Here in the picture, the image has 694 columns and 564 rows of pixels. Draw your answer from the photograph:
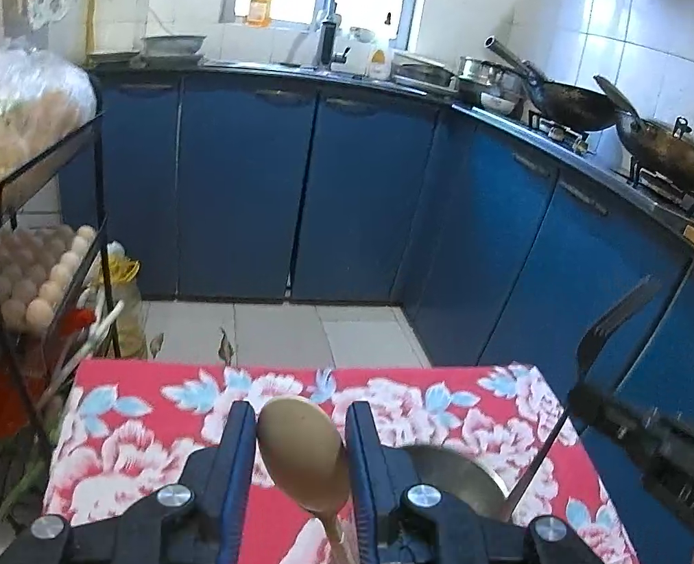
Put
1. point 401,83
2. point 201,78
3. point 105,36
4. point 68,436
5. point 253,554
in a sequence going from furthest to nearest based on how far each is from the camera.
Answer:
1. point 401,83
2. point 105,36
3. point 201,78
4. point 68,436
5. point 253,554

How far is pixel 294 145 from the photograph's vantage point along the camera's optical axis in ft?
3.832

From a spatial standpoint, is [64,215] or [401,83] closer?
[64,215]

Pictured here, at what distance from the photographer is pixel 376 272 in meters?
1.491

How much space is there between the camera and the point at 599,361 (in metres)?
0.704

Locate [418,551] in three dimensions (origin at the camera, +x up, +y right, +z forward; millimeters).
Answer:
(-49, 15, 66)

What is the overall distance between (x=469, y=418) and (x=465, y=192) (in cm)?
87.3

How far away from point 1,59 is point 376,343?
1.300 metres

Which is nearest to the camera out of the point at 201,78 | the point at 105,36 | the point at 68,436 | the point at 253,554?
the point at 253,554

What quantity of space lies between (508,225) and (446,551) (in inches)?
40.57

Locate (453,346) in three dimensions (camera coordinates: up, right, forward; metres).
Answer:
(-0.187, 0.323, 1.232)

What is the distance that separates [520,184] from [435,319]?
0.552 meters

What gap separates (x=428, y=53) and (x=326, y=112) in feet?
2.647

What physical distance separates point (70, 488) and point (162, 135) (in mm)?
1020

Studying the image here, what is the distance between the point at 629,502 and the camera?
0.573m

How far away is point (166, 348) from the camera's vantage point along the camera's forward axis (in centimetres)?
118.1

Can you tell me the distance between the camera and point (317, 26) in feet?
4.761

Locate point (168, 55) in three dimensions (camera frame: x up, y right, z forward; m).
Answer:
(0.705, -0.519, 1.072)

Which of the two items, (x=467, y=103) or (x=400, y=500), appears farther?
(x=467, y=103)

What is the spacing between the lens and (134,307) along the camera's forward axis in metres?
1.000

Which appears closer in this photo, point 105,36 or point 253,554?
point 253,554

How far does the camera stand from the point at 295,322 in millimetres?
1413

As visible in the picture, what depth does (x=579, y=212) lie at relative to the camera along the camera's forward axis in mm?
768
